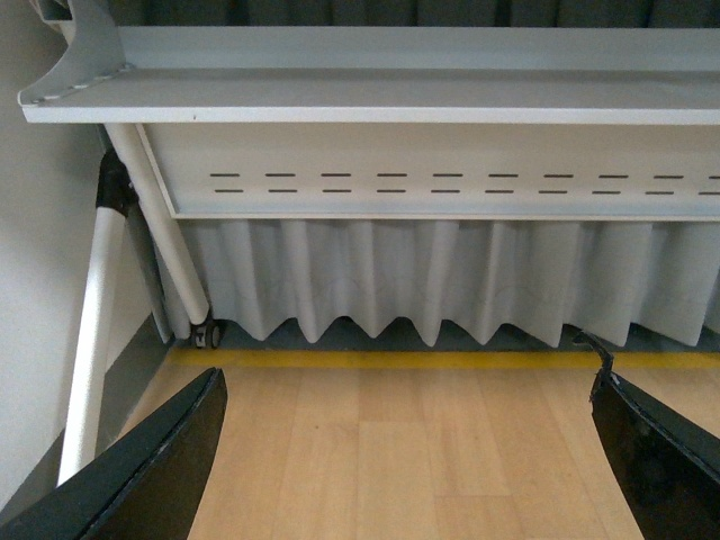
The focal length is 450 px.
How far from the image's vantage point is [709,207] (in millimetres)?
734

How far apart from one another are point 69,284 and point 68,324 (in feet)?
0.217

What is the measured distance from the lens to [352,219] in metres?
0.779

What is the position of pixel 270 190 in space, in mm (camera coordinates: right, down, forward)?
(-147, -142, 744)

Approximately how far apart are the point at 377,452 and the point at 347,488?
79 millimetres

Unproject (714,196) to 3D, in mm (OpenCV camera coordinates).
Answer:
(577, -130, 722)

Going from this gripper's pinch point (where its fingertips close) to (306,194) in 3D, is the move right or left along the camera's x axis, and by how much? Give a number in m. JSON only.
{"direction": "left", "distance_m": 0.097}

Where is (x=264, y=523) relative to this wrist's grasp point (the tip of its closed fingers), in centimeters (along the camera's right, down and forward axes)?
(-14.3, 32.9, 53.1)

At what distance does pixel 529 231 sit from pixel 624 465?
30.60 inches

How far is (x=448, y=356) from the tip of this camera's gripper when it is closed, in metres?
0.863

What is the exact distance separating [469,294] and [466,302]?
0.021 meters

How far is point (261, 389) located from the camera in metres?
0.854

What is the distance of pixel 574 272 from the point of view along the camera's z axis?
2.831 ft

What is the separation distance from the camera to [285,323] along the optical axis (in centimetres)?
103.6

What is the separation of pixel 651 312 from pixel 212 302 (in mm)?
898

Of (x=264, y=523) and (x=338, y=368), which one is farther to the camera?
(x=338, y=368)

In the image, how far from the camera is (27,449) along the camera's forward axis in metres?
0.595

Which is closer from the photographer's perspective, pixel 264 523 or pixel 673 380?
pixel 264 523

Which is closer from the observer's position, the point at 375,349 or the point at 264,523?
the point at 264,523

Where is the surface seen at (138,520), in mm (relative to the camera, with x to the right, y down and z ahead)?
(-34, 38, 69)

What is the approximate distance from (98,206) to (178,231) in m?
0.163

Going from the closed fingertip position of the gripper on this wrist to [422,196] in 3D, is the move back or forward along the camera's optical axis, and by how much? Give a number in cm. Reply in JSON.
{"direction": "forward", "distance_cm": 64.8}

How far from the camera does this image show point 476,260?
2.778 ft

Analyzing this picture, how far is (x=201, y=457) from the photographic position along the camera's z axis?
8.8cm

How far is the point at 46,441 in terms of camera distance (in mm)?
633
